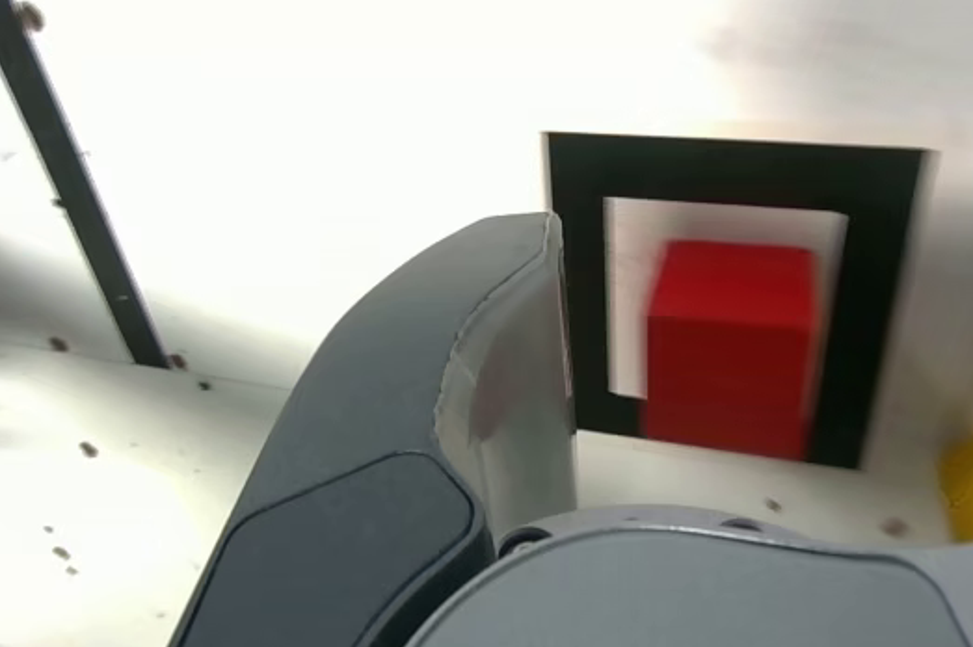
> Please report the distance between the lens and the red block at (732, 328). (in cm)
16.7
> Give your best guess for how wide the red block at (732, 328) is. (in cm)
3.7
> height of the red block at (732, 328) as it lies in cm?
4.0
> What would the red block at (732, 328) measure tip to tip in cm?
5.4
